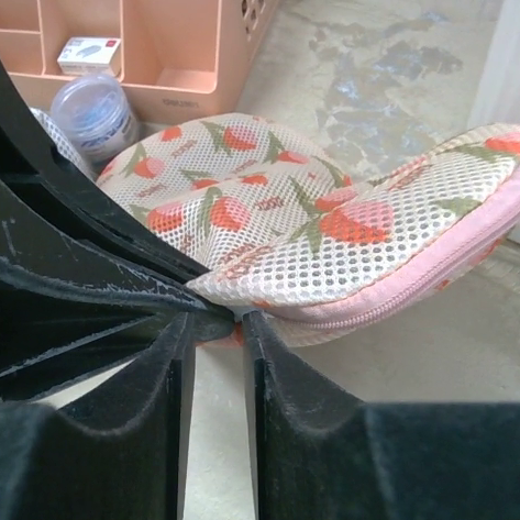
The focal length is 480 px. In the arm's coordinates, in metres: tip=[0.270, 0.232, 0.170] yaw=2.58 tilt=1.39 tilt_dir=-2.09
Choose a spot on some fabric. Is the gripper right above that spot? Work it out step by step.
Fabric: pixel (300, 235)
Going straight down, the gripper lands at: (222, 326)
Gap right in the picture ≈ 0.028 m
Gap up in the picture ≈ 0.023 m
Picture right, in the arm's axes = (cos(yaw), sin(yaw)) = (cos(2.58), sin(2.58)) = (-0.846, 0.533)
Picture up, in the arm's axes = (-sin(yaw), cos(yaw)) = (-0.533, -0.846)
Move = gap right × picture right + gap up × picture up = 0.028 × (-0.846, 0.533) + 0.023 × (-0.533, -0.846) = (-0.036, -0.005) m
Goal = tip + move = (0.270, 0.232) + (-0.036, -0.005) = (0.234, 0.227) m
Length of the move = √((-0.036)² + (-0.005)²) = 0.036 m
Lined up (within 0.02 m)? 0.036 ≥ 0.02, so no
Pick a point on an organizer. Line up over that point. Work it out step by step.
Organizer: pixel (189, 39)
Going straight down, the gripper lands at: (222, 326)
Gap right in the picture ≈ -0.051 m
Gap up in the picture ≈ 0.294 m
Picture right, in the arm's axes = (cos(yaw), sin(yaw)) = (cos(2.58), sin(2.58)) = (-0.846, 0.533)
Picture up, in the arm's axes = (-sin(yaw), cos(yaw)) = (-0.533, -0.846)
Move = gap right × picture right + gap up × picture up = -0.051 × (-0.846, 0.533) + 0.294 × (-0.533, -0.846) = (-0.114, -0.276) m
Goal = tip + move = (0.270, 0.232) + (-0.114, -0.276) = (0.156, -0.044) m
Length of the move = √((-0.114)² + (-0.276)²) = 0.299 m
Lined up already (within 0.02 m)? 0.299 ≥ 0.02, so no
